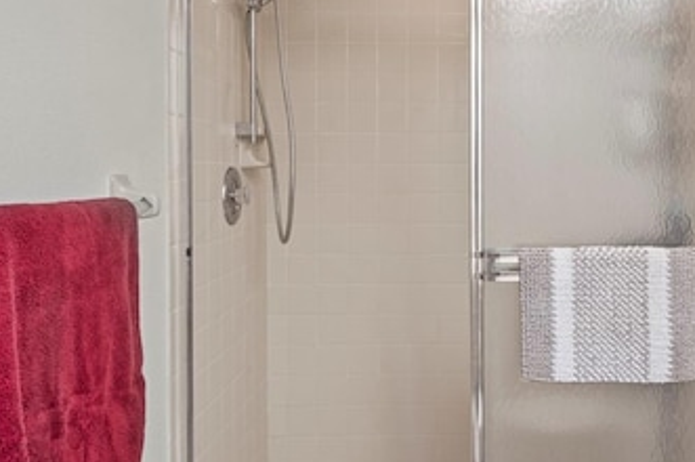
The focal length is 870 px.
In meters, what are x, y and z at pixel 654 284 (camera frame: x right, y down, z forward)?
(0.68, 0.12, 1.88)

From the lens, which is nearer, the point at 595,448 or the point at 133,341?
the point at 133,341

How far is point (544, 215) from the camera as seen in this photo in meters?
1.94

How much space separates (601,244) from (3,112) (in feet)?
4.17

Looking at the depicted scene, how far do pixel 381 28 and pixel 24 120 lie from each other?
1.81 meters

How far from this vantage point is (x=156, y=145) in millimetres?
1896

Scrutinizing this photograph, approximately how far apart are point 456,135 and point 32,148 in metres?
1.83

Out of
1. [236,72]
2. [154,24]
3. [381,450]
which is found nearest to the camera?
[154,24]

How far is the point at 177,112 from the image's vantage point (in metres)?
2.02

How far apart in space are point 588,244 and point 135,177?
0.99 m

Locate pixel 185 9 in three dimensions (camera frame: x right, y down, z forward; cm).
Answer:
(-37, -52, 204)

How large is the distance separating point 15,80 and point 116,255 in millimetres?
287

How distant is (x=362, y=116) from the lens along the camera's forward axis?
2944mm

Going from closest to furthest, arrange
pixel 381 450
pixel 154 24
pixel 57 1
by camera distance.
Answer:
pixel 57 1 < pixel 154 24 < pixel 381 450

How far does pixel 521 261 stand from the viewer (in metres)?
1.93

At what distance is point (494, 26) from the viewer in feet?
6.31

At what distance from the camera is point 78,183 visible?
147cm

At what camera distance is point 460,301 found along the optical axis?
2.99 m

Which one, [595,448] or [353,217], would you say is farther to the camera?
[353,217]

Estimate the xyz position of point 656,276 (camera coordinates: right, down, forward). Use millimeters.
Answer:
(687, 102, 1877)

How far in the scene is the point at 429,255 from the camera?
2.98 m

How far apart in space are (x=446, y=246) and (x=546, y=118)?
109cm

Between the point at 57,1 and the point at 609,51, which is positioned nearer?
the point at 57,1
